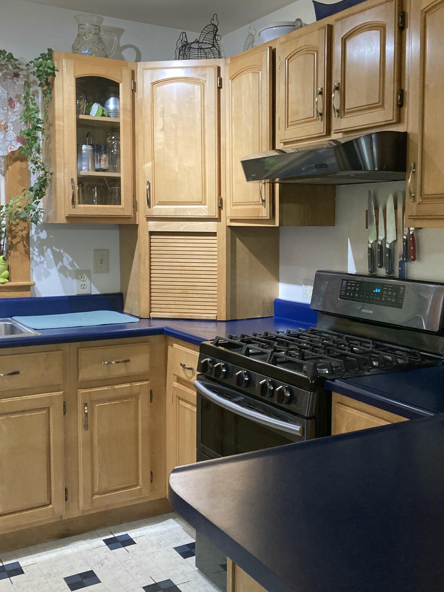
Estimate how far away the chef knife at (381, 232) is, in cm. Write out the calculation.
Edges: (382, 204), (380, 268)
Actual size across the line of sight ~ 25.6 cm
Size in the image = sqrt((382 - 380)**2 + (268 - 204)**2) = 64 px
Focal length ~ 670 px
Depth = focal length * actual size / size in the image = 670 * 25.6 / 64 = 268.0 cm
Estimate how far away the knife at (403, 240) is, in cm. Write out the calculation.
Edges: (401, 191), (403, 278)
Actual size across the line of sight ~ 33.8 cm
Size in the image = sqrt((403 - 401)**2 + (278 - 191)**2) = 87 px
Depth = focal length * actual size / size in the image = 670 * 33.8 / 87 = 260.3 cm
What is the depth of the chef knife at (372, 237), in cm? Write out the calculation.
Edges: (370, 191), (373, 274)
Actual size across the line of sight ~ 33.8 cm
Size in the image = sqrt((373 - 370)**2 + (274 - 191)**2) = 83 px
Depth = focal length * actual size / size in the image = 670 * 33.8 / 83 = 272.8 cm
